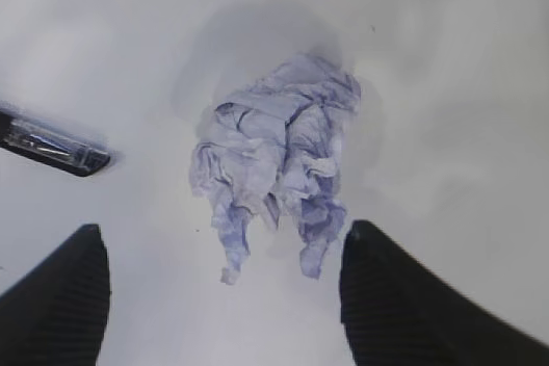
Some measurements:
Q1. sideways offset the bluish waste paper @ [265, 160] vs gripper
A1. right 0.6 inches

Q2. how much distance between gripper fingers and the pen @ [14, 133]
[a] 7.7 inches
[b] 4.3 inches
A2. [b]

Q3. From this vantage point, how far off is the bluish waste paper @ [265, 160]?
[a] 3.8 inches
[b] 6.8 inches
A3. [b]

